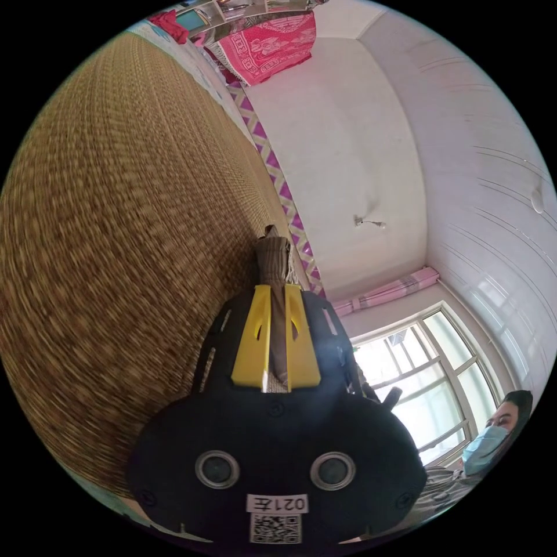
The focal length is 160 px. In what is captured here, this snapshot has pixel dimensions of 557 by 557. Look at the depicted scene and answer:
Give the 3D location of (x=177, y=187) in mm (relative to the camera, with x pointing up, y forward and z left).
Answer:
(159, 213, 174)

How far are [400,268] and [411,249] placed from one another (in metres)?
0.501

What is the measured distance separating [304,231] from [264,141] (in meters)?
1.657

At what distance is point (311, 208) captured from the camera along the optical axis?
260.2cm

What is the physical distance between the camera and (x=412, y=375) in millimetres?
2061

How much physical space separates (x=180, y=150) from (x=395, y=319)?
364.7 centimetres

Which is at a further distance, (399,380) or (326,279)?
(326,279)

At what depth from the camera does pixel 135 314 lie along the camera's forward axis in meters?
0.117

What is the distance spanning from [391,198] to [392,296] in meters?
1.958

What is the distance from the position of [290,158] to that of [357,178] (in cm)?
114.2

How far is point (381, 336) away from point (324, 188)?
2872 mm

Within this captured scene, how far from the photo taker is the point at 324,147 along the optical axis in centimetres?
200.1

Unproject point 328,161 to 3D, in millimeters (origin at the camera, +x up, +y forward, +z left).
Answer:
(1926, 2130, -737)

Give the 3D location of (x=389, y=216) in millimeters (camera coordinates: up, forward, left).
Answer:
(1250, 2543, -2010)

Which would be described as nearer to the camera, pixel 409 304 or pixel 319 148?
pixel 319 148

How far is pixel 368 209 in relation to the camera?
8.267 ft

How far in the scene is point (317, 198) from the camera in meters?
2.492

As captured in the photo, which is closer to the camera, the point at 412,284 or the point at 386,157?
the point at 386,157

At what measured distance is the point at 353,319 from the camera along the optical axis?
3148 millimetres

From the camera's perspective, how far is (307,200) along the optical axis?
99.43 inches

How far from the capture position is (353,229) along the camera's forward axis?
108.93 inches
